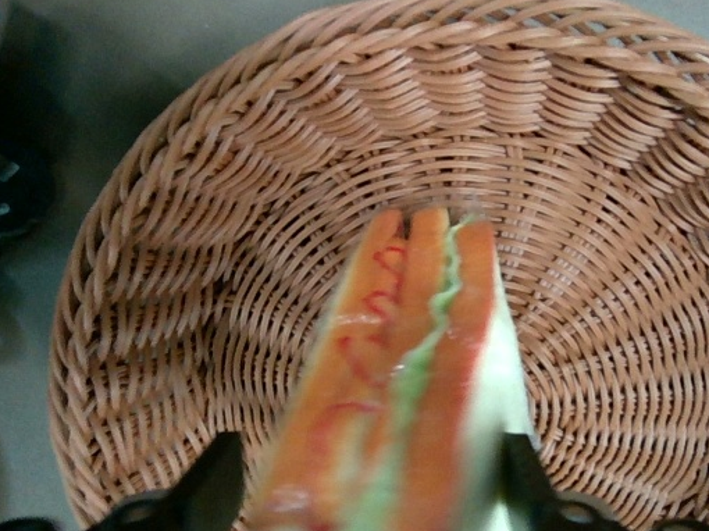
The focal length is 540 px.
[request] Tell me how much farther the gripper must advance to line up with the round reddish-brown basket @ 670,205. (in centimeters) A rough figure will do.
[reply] 5 cm
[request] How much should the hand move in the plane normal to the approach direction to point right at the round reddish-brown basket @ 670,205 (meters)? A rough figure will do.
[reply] 0.11 m to the right, 0.07 m up
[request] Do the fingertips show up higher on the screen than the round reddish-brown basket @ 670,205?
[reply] no
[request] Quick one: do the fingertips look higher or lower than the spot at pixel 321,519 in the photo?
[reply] higher
